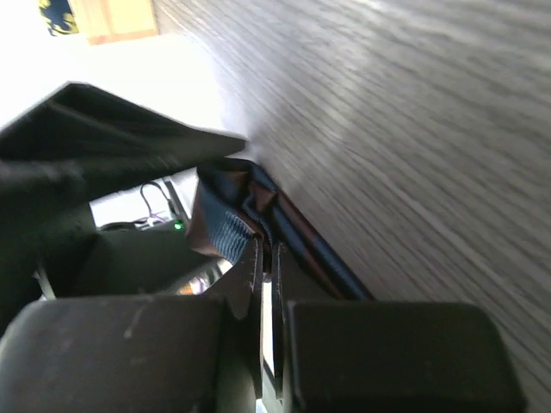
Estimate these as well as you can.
distance from camera to the spot at pixel (381, 85) in inches?
3.0
From the camera, how far is the spot at pixel (150, 124) in inches?
6.0
How far away from the viewer does the spot at pixel (40, 153) sit in inches?
4.7
What's the range from the camera to the spot at pixel (435, 248) in inches?
3.0
What's the as-the-crow-flies distance from the spot at pixel (40, 153) to the spot at pixel (435, 248) in inches?
5.2
need distance the spot at pixel (133, 268) to the spot at pixel (381, 85)
Give it in inches.
5.7
Taking the spot at pixel (133, 268) as the closer one, how much farther is the spot at pixel (185, 109) in inches?
4.0
The spot at pixel (222, 71) is how far from the camera in inches?
6.5
